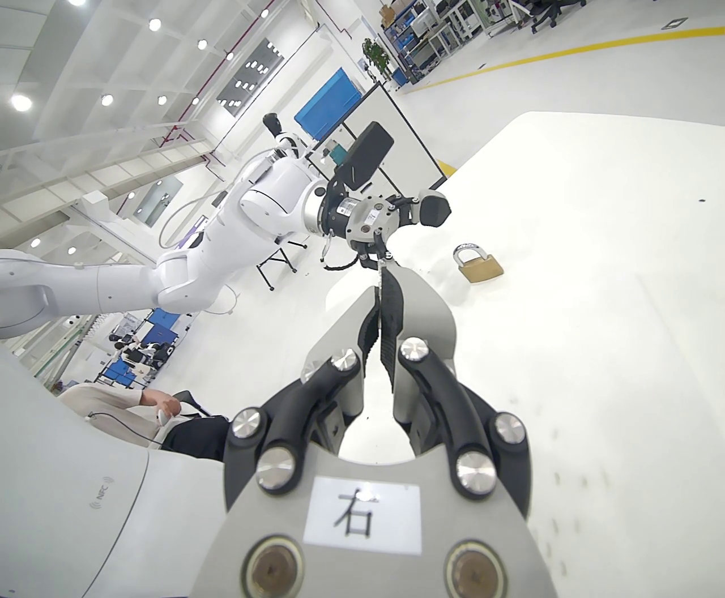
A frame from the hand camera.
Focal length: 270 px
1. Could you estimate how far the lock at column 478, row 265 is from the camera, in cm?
I'd estimate 33.0 centimeters.
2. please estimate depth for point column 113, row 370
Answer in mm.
Around 3730 millimeters.
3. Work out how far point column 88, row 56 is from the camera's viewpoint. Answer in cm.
Close to 260.9 centimeters.
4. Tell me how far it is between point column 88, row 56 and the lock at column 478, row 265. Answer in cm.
Estimated: 471.0 centimeters.
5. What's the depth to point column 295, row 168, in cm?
It's about 36.8 centimeters away.
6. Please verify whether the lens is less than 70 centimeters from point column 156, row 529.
Yes.
